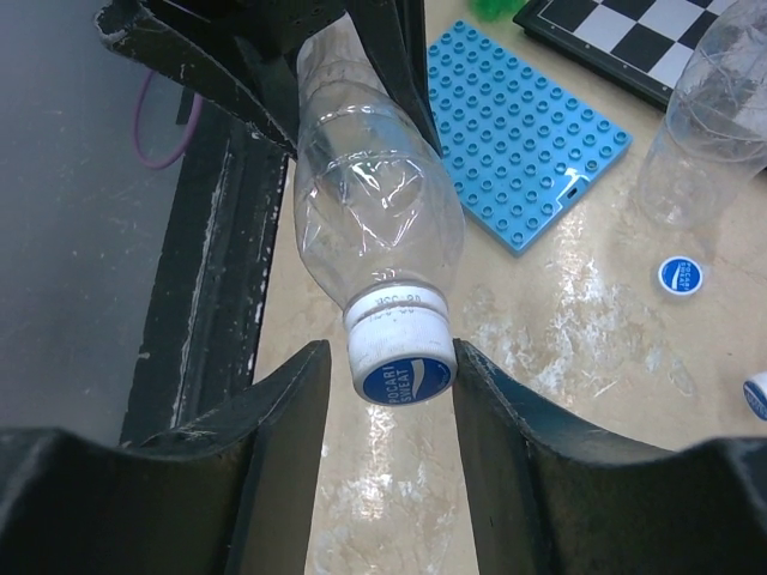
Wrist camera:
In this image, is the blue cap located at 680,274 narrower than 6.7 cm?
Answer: Yes.
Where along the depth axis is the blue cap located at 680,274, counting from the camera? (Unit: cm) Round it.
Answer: 33
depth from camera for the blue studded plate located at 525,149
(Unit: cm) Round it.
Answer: 37
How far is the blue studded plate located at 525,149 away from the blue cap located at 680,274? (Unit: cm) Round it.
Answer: 15
